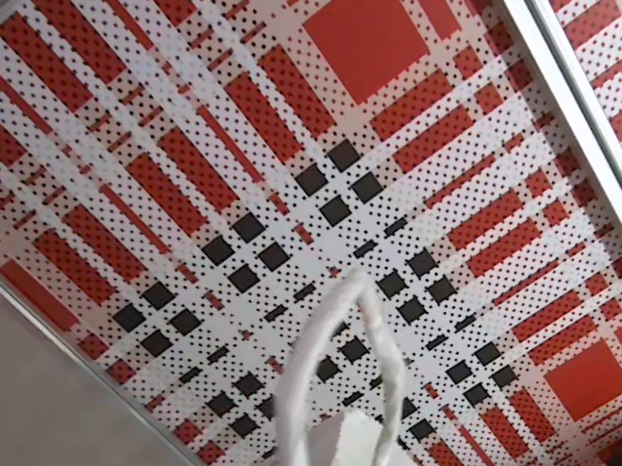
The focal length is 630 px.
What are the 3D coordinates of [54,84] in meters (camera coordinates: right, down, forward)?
(-0.177, -0.097, 0.568)

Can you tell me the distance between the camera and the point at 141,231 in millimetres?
601

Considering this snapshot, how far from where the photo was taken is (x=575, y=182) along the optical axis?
52.7cm

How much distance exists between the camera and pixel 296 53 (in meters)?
0.53

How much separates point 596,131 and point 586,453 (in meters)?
0.33

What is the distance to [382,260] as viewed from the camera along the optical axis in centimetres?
57.9

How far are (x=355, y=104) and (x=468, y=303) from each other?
0.19 meters

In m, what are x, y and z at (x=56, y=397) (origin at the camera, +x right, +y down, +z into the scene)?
(-0.185, 0.122, 0.547)

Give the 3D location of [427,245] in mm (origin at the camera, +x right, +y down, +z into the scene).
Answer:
(106, 10, 568)

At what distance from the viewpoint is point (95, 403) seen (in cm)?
57.6

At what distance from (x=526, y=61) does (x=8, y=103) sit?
15.35 inches

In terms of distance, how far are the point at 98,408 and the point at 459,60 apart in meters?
0.39

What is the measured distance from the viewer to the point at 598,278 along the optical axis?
0.55 meters

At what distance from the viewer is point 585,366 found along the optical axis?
0.58 metres

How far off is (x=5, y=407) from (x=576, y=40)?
0.49 m

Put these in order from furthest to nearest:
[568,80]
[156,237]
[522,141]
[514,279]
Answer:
[156,237] > [514,279] > [522,141] > [568,80]

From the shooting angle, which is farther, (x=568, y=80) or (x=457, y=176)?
(x=457, y=176)

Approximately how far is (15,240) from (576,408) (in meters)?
0.52

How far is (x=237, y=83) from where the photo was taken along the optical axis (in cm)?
54.8

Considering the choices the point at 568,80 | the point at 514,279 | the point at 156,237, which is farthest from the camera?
the point at 156,237

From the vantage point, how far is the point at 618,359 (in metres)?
0.57

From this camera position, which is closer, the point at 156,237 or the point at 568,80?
the point at 568,80

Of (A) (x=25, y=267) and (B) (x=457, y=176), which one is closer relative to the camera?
(B) (x=457, y=176)
